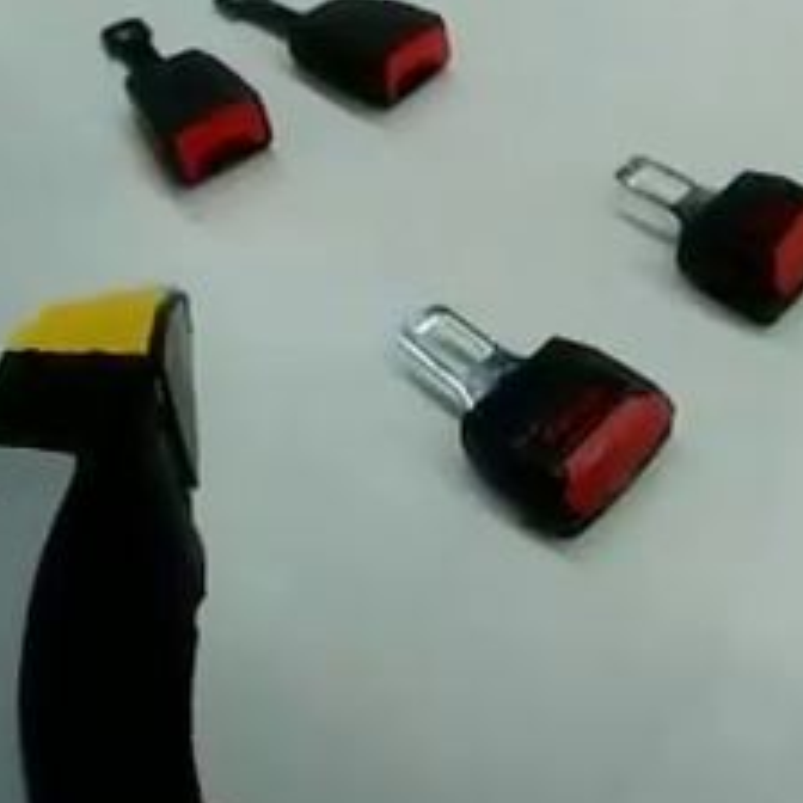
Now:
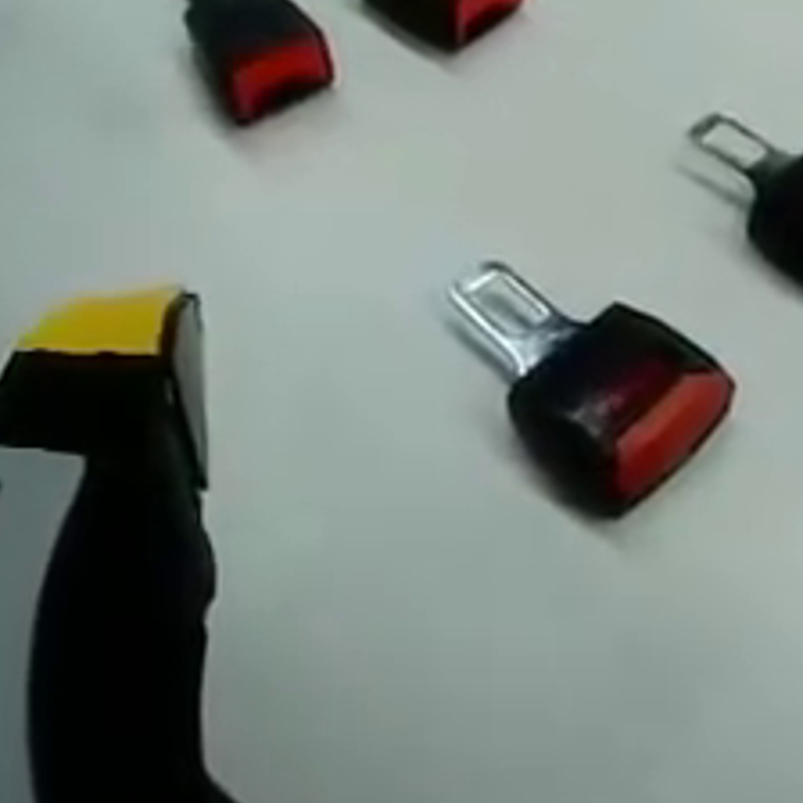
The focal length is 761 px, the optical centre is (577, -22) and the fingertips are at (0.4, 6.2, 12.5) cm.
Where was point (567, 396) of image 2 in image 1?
[515, 425]
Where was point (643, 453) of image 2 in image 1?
[591, 473]
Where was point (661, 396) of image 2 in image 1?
[605, 420]
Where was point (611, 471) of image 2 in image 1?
[561, 492]
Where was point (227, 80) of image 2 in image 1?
[170, 144]
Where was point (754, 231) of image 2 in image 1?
[683, 263]
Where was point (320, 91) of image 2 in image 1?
[260, 152]
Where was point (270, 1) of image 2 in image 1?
[207, 67]
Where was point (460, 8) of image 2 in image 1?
[390, 67]
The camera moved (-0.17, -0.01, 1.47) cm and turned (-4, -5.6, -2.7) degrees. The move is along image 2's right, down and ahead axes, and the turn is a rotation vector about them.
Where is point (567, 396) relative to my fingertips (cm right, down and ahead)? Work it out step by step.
In image 1: (515, 425)
Lens distortion: too large to triangulate
Estimated depth: about 18.1 cm
Right of the camera: about -0.3 cm
Down from the camera: about 11.2 cm
Offset = (right, down, depth) - fingertips = (-0.3, 11.2, 18.1) - (0.4, 6.2, 12.5) = (-0.7, 5.0, 5.6) cm
If I closed now, would that point be between the fingertips? no
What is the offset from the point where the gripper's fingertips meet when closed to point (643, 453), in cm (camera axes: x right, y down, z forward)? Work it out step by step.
In image 1: (591, 473)
Lens distortion: too large to triangulate
Estimated depth: about 16.9 cm
Right of the camera: about 1.7 cm
Down from the camera: about 12.3 cm
Offset = (right, down, depth) - fingertips = (1.7, 12.3, 16.9) - (0.4, 6.2, 12.5) = (1.3, 6.1, 4.4) cm
If I closed now, would that point be between the fingertips? no
